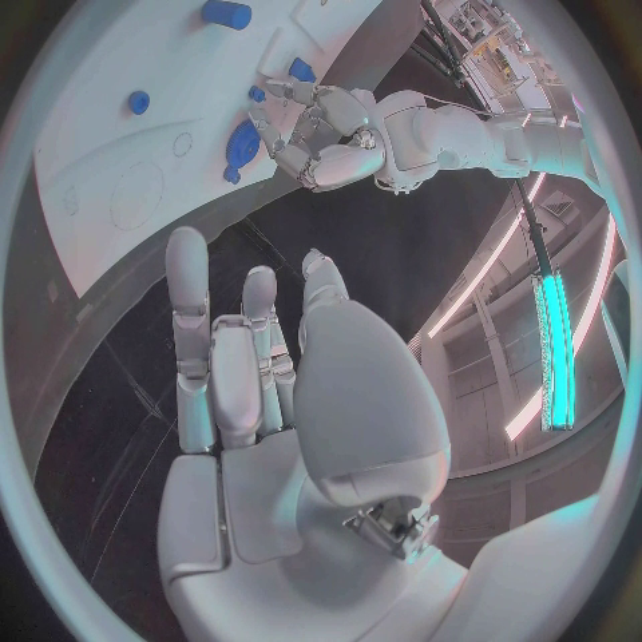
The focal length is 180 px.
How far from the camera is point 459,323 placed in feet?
7.858

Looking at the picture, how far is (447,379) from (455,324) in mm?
821

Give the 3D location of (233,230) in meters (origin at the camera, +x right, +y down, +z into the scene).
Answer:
(-0.462, -0.409, 0.928)

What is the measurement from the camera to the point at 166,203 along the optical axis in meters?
0.160

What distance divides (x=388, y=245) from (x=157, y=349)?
3.827 ft

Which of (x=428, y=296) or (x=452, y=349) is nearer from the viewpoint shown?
(x=428, y=296)

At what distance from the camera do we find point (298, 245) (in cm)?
99.1

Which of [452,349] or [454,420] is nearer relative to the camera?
[454,420]

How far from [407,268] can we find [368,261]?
226mm

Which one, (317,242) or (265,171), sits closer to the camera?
(265,171)

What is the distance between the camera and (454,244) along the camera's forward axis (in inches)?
31.27

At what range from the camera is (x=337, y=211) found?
0.867 m

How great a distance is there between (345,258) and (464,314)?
2.645m

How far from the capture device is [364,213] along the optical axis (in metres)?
0.841

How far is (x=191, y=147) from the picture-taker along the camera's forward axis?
14.0 centimetres

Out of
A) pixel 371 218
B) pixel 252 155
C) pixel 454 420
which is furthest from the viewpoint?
pixel 454 420

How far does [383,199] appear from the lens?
78.7 cm

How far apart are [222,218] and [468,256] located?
1187 mm

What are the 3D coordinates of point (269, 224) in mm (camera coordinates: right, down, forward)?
(-256, -438, 959)

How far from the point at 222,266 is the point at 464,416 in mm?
3020

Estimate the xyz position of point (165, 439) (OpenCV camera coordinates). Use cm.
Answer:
(-58.6, 37.5, 50.9)

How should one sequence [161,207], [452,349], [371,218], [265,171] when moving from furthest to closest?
[452,349]
[371,218]
[265,171]
[161,207]

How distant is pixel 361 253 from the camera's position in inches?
37.25
